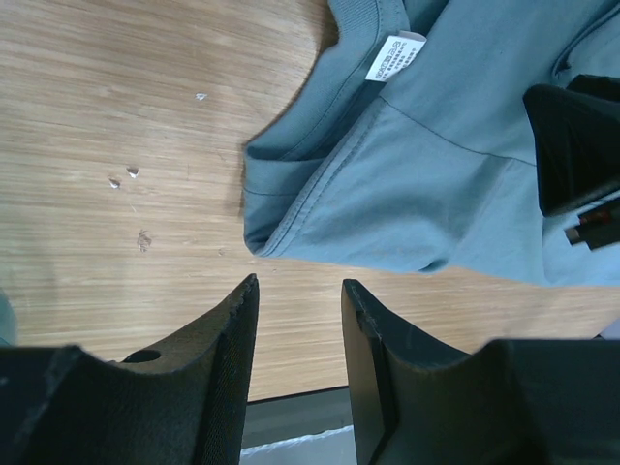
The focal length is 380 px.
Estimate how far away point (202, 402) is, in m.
0.063
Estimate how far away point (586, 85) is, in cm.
22.2
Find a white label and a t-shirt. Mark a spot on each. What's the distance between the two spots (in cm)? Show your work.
White label: pixel (401, 48), depth ≈ 16.6 cm
T-shirt: pixel (403, 174), depth ≈ 22.1 cm
Difference in the image plane ≈ 4.9 cm
Depth difference = 22.1 - 16.6 = 5.5 cm
Total distance = √(difference in the image plane² + depth difference²) = √(4.9² + 5.5²) = 7.4 cm
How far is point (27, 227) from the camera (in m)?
0.190
